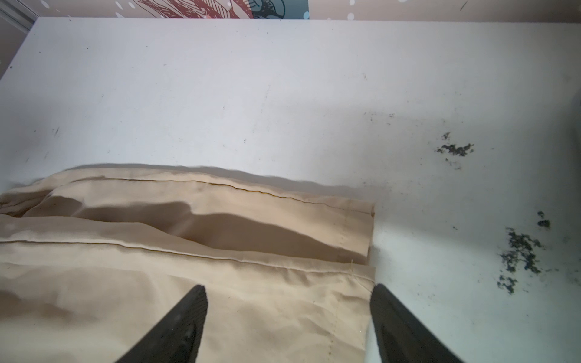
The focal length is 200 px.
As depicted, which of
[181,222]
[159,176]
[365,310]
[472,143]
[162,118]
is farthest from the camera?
[162,118]

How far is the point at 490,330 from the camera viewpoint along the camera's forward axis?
15.3 centimetres

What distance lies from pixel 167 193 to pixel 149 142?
0.084 metres

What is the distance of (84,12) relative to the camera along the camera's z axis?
39.9 cm

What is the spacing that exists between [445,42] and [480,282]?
222 mm

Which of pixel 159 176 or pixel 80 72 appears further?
pixel 80 72

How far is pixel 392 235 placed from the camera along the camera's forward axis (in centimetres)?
18.3

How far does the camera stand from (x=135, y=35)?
0.340m

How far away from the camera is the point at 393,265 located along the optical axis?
0.177 m

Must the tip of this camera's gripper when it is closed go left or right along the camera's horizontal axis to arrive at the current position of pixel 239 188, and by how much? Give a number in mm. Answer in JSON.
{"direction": "left", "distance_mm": 53}

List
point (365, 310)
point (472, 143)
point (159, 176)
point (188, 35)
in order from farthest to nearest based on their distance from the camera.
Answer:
1. point (188, 35)
2. point (159, 176)
3. point (472, 143)
4. point (365, 310)

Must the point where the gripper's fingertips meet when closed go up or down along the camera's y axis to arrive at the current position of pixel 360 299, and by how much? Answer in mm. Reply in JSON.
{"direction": "down", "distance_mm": 37}

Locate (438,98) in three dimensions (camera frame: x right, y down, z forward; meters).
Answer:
(0.149, -0.075, 0.205)

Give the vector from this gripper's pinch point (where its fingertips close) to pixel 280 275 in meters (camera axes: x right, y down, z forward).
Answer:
(-0.007, 0.022, 0.069)

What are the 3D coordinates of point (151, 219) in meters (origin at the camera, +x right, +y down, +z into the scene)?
(-0.156, 0.044, 0.230)

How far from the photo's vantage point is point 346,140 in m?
0.215

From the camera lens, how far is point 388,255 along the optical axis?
0.589 feet

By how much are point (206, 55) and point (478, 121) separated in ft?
1.094

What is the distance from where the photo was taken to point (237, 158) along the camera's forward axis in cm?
23.7

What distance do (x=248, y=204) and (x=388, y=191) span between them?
0.139 meters

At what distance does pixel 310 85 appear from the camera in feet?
0.794

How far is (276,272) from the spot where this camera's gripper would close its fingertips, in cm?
7.3

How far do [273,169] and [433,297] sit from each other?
0.579 feet

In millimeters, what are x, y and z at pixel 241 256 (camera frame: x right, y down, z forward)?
(-41, 62, 173)

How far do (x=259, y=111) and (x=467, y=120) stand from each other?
0.702 feet

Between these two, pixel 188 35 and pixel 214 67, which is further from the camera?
pixel 188 35

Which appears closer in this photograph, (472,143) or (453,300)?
(453,300)
